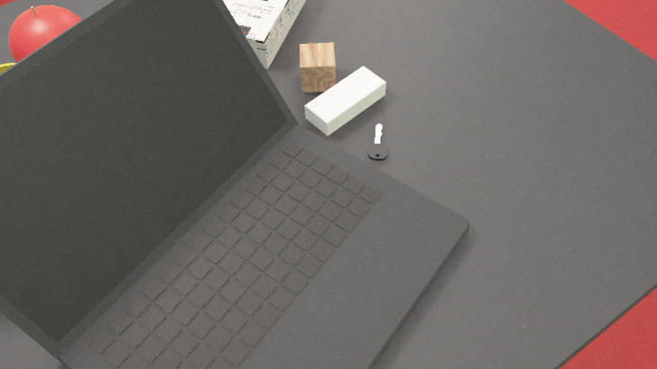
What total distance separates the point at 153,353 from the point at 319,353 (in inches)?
5.21

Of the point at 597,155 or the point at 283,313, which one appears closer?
the point at 283,313

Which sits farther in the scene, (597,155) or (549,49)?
(549,49)

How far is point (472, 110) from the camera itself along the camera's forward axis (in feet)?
1.98

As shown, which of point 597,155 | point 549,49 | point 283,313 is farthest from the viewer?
point 549,49

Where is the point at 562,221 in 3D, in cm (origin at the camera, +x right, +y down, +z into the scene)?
(22.0, 3.5, 51.7)

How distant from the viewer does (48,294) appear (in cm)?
43.1

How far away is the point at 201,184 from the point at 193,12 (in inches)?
6.01

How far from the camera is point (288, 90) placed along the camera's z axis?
0.63 metres

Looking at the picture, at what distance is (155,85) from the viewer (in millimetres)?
478

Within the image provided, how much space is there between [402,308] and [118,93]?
0.29 metres

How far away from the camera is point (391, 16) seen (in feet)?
2.29

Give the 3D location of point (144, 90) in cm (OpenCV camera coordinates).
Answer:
(-15.5, -8.0, 47.2)

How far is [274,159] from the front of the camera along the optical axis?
1.811ft

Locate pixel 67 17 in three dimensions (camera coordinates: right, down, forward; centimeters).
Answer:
(-27.8, -17.8, 59.8)

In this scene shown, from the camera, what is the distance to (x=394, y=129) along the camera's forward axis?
0.59 m

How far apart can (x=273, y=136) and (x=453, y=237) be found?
8.07 inches

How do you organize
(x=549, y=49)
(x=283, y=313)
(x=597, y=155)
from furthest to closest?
(x=549, y=49) → (x=597, y=155) → (x=283, y=313)

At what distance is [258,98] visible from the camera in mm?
546

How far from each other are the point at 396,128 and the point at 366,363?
25.9 cm

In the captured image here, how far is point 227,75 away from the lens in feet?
1.71

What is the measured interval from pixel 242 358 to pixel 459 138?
31.3 cm
